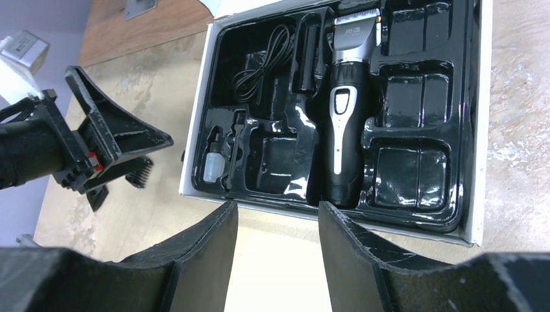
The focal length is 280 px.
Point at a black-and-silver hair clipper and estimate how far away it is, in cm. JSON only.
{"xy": [358, 34], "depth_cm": 24.9}
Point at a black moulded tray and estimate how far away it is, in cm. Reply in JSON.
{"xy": [413, 195], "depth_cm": 20.4}
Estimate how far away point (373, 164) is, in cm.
22.2
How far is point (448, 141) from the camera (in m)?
0.191
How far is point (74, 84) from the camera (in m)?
0.266
